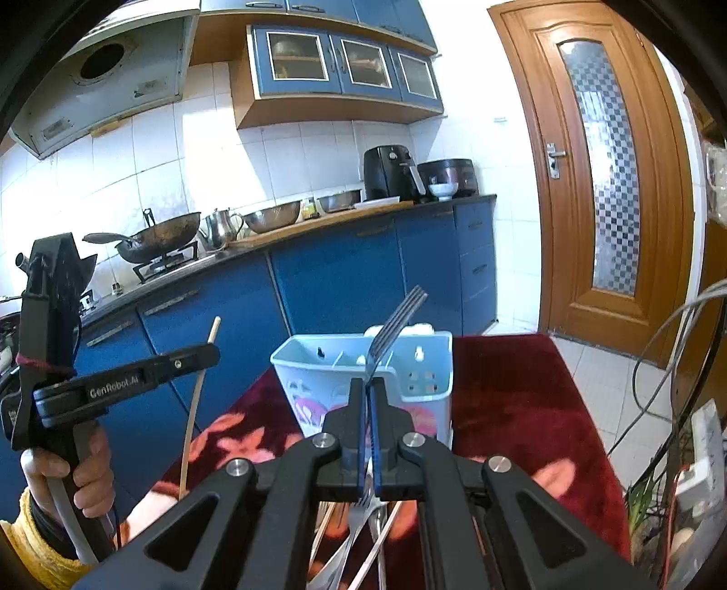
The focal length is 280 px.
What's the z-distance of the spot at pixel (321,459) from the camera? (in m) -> Around 0.072 metres.
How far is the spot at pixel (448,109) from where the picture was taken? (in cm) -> Around 126.4 centimetres.
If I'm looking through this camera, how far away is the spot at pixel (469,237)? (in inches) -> Around 49.9 inches.
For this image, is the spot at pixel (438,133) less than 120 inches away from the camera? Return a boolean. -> True
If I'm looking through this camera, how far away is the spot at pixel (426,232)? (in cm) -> Around 107.0 centimetres.
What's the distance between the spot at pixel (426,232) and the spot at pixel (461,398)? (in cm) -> Around 83.8 centimetres.
